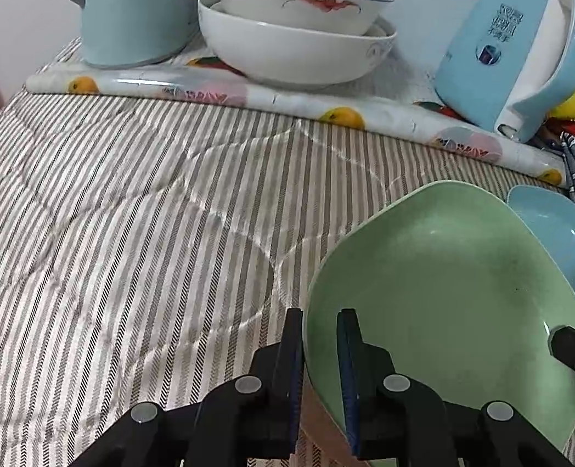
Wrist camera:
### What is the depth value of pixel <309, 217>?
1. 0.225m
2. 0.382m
1.

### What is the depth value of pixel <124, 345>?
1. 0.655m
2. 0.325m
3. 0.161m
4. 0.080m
3.

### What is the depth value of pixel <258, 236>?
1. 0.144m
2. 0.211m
2.

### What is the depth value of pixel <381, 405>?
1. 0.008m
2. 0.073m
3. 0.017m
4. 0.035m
2.

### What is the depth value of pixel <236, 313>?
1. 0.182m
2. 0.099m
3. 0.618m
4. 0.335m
1.

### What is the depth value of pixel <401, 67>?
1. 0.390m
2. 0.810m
1.

